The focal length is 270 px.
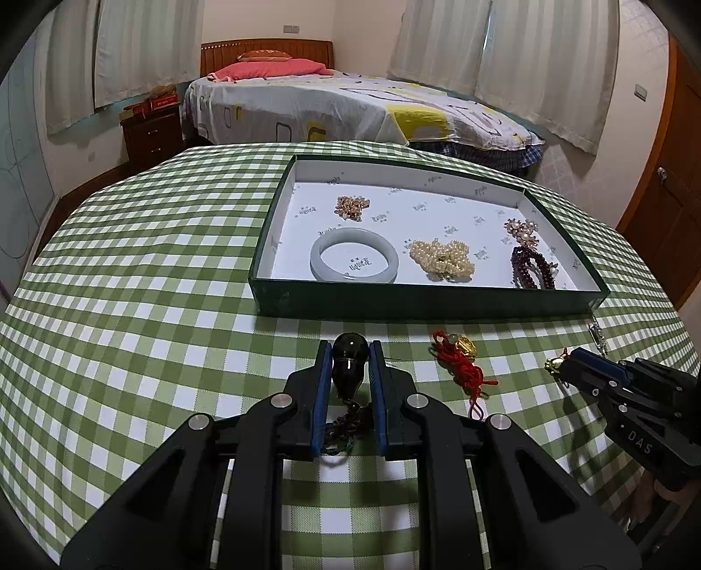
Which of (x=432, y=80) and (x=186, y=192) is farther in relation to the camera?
(x=432, y=80)

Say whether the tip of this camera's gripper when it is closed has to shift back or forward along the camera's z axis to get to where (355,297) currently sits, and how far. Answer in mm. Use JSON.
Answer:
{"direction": "forward", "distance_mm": 31}

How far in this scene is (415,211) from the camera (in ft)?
0.948

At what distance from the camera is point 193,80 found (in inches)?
55.51

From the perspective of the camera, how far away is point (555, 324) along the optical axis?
19.2cm

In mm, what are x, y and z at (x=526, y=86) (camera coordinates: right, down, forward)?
(1069, -1191, 1041)

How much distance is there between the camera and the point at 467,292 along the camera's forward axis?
0.529ft

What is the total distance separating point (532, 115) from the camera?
111.7cm

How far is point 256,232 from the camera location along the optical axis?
236 millimetres

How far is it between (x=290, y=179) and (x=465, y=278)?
0.206m

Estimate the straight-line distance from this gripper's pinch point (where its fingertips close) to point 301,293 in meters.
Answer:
0.048

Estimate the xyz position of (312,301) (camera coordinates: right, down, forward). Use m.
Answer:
(-0.023, 0.011, 0.162)

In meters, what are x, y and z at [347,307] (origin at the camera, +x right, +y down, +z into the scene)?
(-0.002, 0.015, 0.168)

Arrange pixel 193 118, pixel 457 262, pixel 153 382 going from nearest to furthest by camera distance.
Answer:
pixel 153 382
pixel 457 262
pixel 193 118

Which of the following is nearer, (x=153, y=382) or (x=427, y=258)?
(x=153, y=382)

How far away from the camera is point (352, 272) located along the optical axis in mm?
208

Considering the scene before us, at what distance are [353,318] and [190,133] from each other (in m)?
2.352

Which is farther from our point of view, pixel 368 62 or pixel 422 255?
pixel 368 62

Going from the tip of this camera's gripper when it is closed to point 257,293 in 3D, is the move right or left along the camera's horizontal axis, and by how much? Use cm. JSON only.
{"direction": "left", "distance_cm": 5.6}

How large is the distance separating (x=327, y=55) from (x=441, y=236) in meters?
2.908

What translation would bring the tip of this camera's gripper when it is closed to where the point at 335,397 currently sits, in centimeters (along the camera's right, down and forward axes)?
(-0.8, 2.8, 0.8)

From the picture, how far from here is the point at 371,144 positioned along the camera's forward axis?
1.554 ft

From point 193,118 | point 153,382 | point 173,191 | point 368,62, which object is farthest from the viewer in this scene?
point 368,62

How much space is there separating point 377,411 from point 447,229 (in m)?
0.235

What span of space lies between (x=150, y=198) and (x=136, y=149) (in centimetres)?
180.3

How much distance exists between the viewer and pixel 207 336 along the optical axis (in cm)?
15.7

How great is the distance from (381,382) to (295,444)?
1.51 inches
